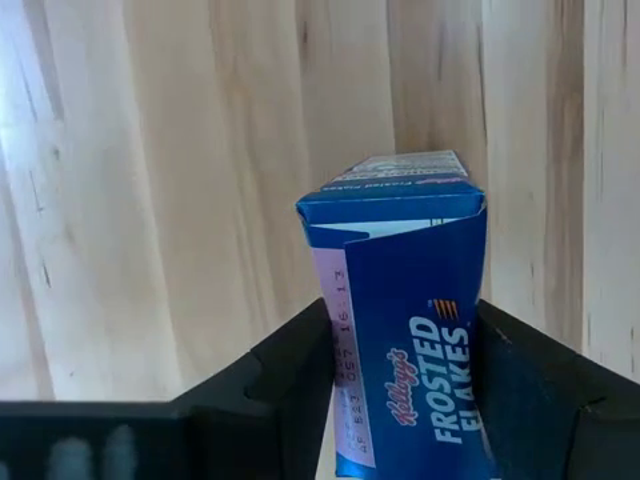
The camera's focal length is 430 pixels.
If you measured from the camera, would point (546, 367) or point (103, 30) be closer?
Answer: Point (546, 367).
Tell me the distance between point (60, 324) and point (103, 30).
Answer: 6.7 in.
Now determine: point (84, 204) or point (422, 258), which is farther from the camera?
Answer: Point (84, 204).
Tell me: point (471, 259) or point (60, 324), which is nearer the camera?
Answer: Point (471, 259).
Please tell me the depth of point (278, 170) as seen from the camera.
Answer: 8.9 in.
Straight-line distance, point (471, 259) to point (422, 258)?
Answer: 0.4 in.
